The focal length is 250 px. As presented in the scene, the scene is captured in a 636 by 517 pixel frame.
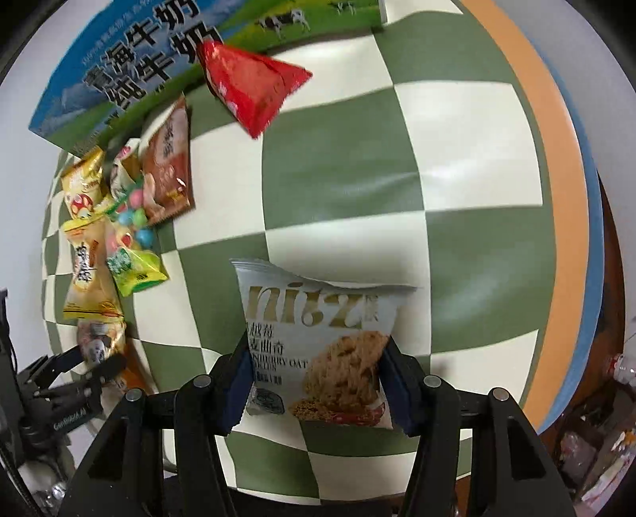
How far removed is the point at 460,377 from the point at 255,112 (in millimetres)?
190

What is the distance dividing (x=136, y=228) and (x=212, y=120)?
0.334ft

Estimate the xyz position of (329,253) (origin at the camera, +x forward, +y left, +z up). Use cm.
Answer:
(12.1, -0.6, 0.8)

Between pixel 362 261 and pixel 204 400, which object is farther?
pixel 362 261

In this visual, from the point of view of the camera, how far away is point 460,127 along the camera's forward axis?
92 millimetres

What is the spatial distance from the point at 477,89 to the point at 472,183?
0.060m

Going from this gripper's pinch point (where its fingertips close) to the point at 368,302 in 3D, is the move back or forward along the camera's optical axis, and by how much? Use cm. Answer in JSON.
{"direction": "back", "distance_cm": 3.5}

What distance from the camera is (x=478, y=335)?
0.339 feet

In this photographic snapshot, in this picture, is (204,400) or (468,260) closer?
(204,400)

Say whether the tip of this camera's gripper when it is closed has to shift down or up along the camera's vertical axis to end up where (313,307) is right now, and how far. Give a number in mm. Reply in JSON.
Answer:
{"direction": "up", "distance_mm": 22}

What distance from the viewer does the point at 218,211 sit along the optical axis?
0.446ft

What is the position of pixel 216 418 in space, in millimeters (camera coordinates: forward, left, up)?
(62, 31, -47)

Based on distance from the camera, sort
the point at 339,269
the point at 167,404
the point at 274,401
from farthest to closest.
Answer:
1. the point at 339,269
2. the point at 274,401
3. the point at 167,404

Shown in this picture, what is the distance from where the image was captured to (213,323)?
0.145 metres

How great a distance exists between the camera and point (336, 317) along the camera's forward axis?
9.3cm

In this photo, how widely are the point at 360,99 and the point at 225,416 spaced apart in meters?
0.155

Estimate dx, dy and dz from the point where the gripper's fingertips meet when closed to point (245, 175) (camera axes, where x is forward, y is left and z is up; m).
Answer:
(0.000, 0.042, 0.090)

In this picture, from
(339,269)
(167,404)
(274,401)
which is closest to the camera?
(167,404)

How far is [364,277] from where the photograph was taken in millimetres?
117

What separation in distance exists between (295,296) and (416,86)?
12.6cm

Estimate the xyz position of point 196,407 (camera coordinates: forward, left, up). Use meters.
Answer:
(0.061, 0.037, -0.043)

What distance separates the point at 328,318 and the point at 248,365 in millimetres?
39

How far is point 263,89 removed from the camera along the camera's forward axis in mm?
117

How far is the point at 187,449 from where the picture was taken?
0.045m

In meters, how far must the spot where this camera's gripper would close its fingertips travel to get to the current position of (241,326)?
0.046

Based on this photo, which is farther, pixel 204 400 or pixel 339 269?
pixel 339 269

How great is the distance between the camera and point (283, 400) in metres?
0.099
